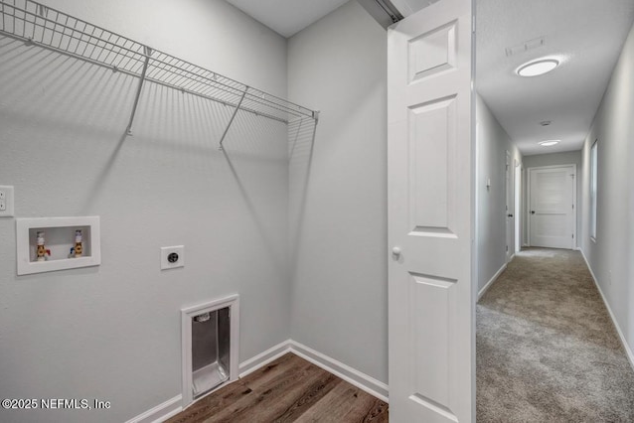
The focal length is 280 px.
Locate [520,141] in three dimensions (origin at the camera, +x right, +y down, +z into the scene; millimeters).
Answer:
(4344, -1497, 5915)

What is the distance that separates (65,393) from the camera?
127cm

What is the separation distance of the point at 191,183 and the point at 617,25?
133 inches

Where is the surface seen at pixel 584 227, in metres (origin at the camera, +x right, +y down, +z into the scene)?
(5.72, 0.35, 5.92)

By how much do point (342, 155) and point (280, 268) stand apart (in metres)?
1.02

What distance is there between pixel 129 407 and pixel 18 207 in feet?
3.68

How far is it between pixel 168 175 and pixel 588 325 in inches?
156

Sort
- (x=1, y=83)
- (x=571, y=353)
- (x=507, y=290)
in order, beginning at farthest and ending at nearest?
(x=507, y=290) → (x=571, y=353) → (x=1, y=83)

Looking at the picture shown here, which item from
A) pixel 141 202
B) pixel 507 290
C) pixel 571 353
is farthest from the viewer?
pixel 507 290

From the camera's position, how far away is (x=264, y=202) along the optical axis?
2115 millimetres

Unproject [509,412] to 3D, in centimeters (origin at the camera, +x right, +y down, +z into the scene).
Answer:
(112, 117, 161)

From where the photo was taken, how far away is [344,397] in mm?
1732

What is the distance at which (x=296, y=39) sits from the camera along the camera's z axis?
220 cm

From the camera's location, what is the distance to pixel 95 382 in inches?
53.1

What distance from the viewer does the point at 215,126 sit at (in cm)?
180

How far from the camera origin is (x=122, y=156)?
1.43m

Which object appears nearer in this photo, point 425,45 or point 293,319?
point 425,45

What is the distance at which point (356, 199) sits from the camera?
1.86m

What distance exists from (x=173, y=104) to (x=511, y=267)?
19.3 ft

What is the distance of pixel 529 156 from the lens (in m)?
7.68

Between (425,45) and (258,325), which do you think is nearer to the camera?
(425,45)

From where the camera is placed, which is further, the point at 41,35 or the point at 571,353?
the point at 571,353

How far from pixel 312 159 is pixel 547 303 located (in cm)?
342
